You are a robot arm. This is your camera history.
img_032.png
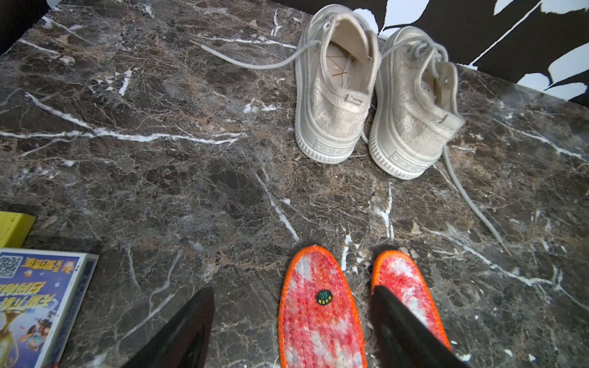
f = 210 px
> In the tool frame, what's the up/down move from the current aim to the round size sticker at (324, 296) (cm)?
down: 9.2
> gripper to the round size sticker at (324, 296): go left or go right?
right
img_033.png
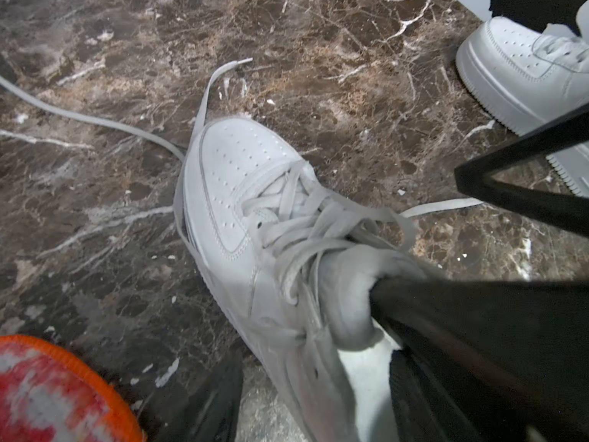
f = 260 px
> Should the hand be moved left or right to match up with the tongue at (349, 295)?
right
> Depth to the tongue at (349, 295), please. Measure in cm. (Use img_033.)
9.0
